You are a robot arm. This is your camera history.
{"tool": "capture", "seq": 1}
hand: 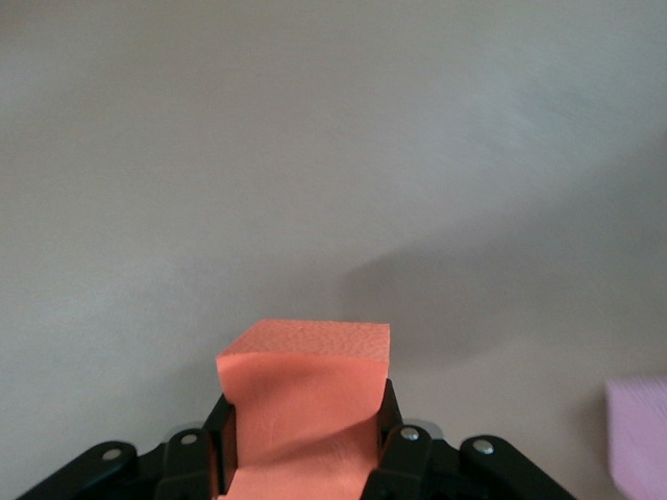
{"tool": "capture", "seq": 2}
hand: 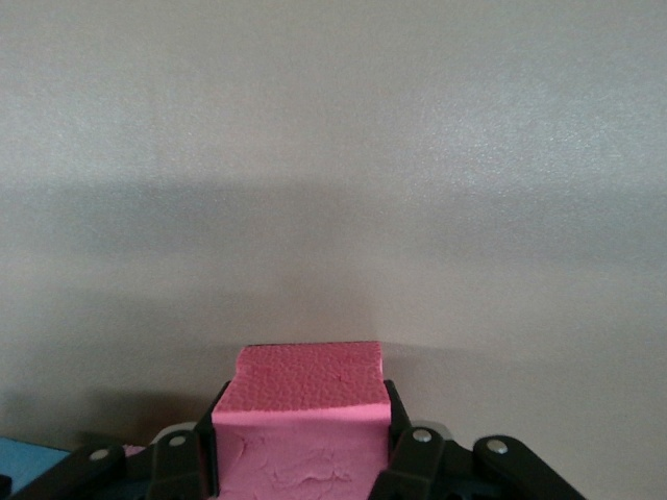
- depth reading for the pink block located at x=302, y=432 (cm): 11.9
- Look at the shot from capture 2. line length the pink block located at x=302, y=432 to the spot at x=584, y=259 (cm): 13.2
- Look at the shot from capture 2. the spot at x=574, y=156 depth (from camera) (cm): 16.0
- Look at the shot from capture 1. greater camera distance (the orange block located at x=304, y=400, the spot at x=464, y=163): spot at x=464, y=163
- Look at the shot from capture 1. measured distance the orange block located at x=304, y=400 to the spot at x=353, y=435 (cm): 2.0
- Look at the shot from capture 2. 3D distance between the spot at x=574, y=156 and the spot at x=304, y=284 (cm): 12.1
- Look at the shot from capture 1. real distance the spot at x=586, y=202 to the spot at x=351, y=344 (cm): 18.9
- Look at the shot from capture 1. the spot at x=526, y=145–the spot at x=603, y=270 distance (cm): 9.1
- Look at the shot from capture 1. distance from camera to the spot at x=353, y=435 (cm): 13.4
